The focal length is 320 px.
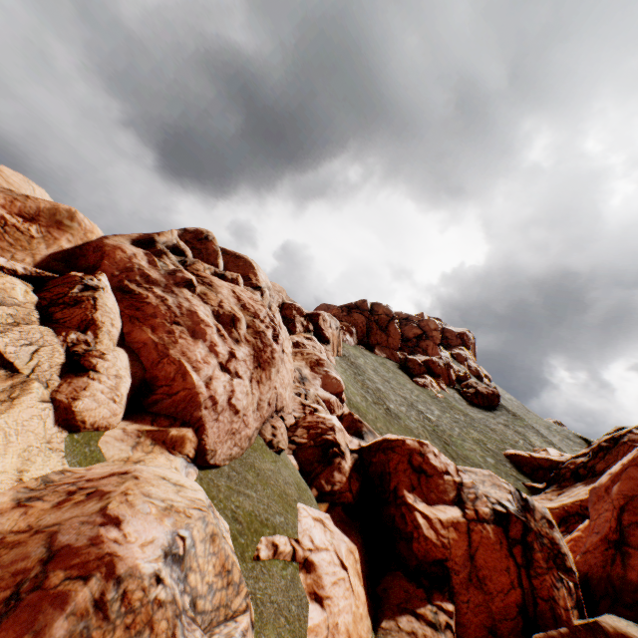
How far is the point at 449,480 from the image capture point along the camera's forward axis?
1345 centimetres

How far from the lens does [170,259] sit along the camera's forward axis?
13.1 meters

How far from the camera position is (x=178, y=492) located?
5258mm

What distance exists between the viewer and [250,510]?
351 inches

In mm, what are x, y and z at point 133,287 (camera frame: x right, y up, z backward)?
(-6324, 1068, -10852)

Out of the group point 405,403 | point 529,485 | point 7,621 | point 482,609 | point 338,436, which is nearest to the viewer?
point 7,621

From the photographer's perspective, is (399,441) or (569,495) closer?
(399,441)

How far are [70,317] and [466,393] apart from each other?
63.9 meters

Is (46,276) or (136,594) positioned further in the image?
(46,276)

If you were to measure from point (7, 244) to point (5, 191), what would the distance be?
180 cm

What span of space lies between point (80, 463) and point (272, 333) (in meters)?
7.88

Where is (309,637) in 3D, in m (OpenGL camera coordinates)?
(-0.22, -7.24, -7.25)

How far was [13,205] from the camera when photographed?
9562 mm

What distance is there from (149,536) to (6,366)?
5641 mm

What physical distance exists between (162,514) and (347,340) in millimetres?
54544

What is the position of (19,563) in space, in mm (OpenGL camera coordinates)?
(-3543, -2895, -3773)

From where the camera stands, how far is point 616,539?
14.8 meters

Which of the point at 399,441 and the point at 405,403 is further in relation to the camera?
the point at 405,403

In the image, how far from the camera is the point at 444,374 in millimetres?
63375

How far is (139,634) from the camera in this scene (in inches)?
130

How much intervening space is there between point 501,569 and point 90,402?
1447cm

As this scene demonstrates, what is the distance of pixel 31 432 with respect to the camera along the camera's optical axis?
6211 millimetres

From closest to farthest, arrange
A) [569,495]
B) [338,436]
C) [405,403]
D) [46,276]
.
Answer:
[46,276]
[338,436]
[569,495]
[405,403]
